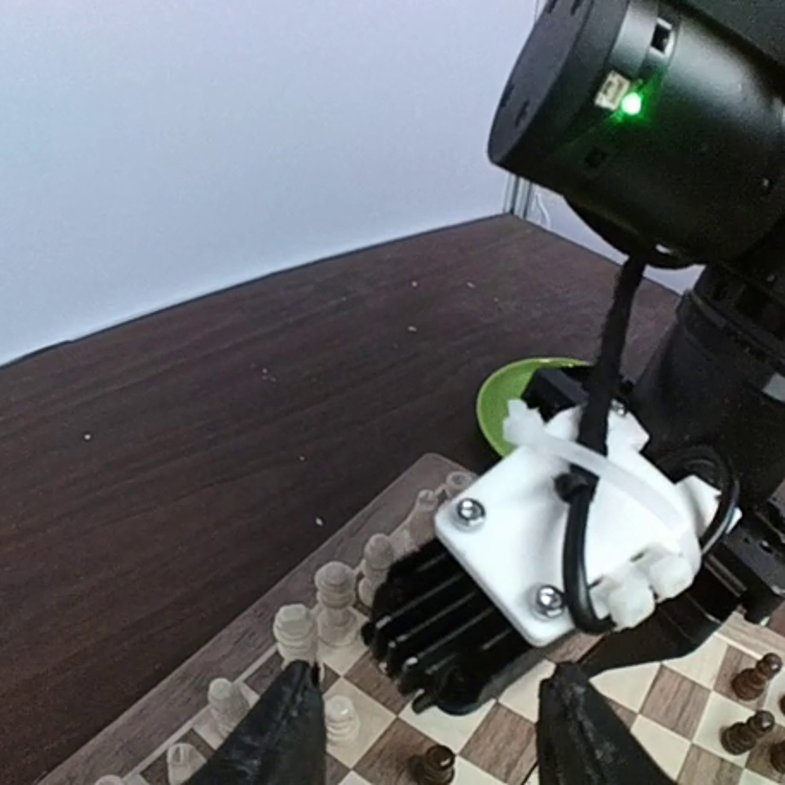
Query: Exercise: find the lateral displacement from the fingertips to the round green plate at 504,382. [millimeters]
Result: 53 right
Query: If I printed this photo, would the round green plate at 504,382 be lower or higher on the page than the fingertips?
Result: higher
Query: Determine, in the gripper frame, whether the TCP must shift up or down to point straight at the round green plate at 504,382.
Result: down
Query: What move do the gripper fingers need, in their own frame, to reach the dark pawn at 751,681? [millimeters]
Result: 151 right, 129 down, 82 forward
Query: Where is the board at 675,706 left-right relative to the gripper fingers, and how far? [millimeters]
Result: 111 right
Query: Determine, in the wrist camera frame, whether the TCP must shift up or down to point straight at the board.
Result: down
